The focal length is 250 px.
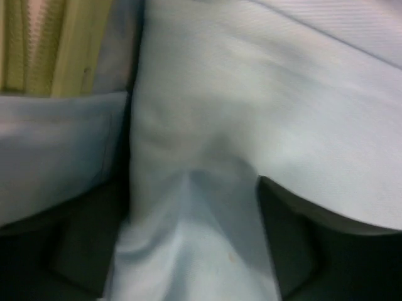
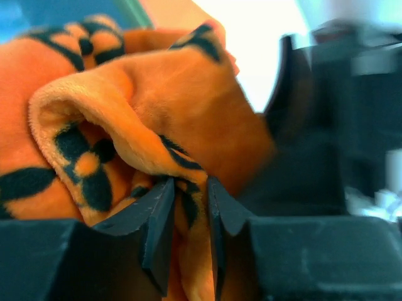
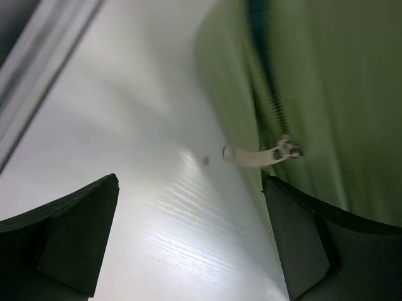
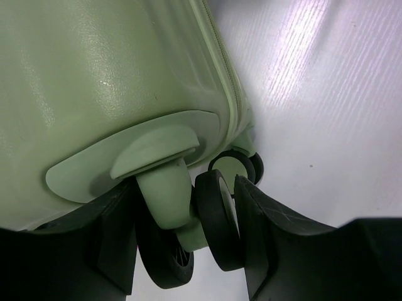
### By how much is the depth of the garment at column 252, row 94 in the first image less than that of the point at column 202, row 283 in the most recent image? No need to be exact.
9 inches

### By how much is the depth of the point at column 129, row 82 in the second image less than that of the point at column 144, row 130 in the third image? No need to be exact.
4 inches

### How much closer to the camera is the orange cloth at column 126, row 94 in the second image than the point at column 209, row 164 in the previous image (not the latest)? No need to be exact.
5 inches

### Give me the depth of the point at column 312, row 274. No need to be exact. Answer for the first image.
~3 inches

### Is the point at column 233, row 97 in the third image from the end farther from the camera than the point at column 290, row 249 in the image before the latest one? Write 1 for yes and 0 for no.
1

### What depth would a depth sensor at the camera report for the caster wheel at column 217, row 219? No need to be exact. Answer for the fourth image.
~4 inches

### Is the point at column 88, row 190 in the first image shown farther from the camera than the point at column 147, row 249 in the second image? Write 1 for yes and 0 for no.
1

